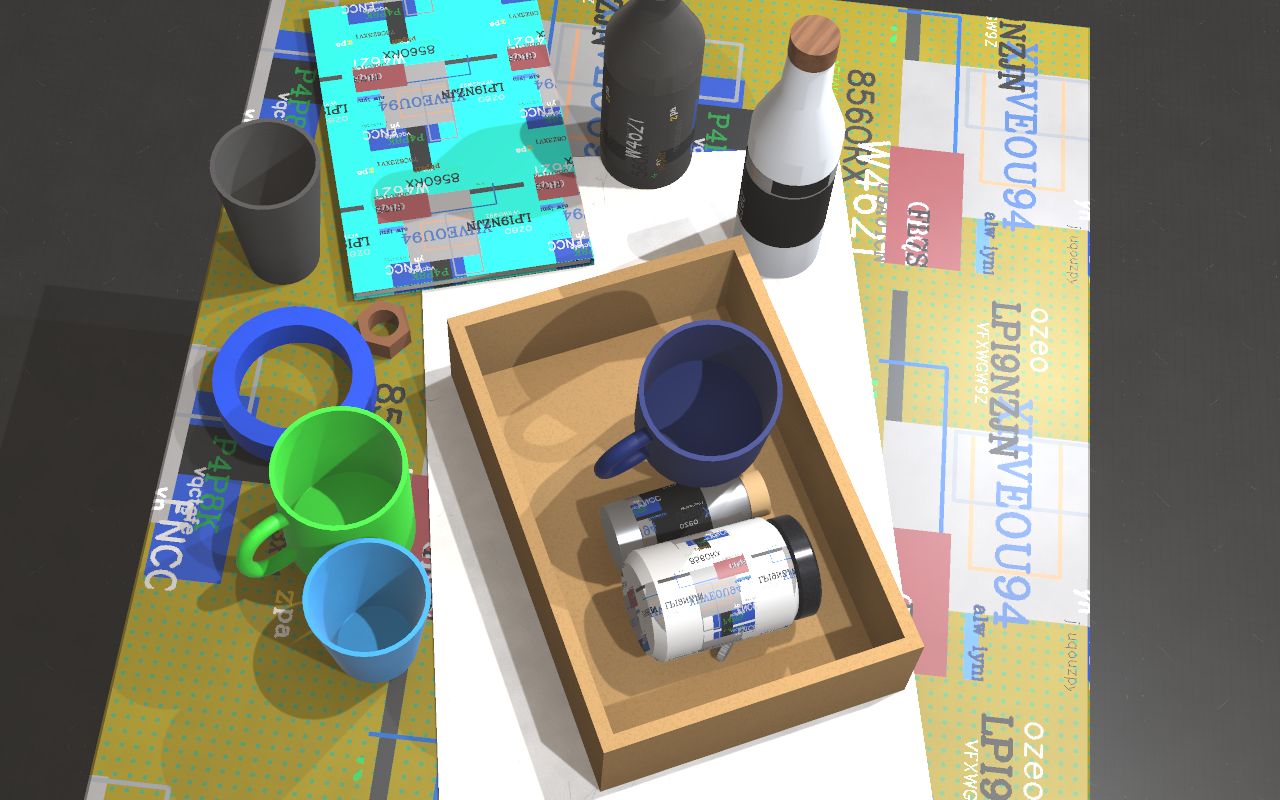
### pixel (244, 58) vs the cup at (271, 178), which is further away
pixel (244, 58)

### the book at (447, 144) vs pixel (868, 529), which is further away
the book at (447, 144)

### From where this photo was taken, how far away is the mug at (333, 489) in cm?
133cm

